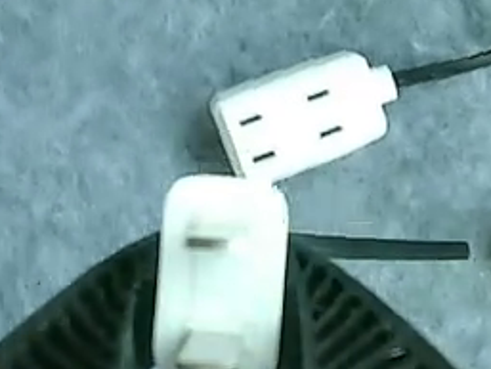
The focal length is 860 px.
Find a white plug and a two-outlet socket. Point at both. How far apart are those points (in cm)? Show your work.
White plug: at (214, 282), depth ≈ 11.8 cm
Two-outlet socket: at (304, 119), depth ≈ 25.5 cm
Offset in the image plane ≈ 2.6 cm
Depth offset = 25.5 − 11.8 = 13.7 cm
Distance = √(offset in the image plane² + depth offset²) = √(2.6² + 13.7²) = 13.9 cm
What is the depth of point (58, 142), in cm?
26.1
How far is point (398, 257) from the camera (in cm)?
28.4
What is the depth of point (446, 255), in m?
0.29
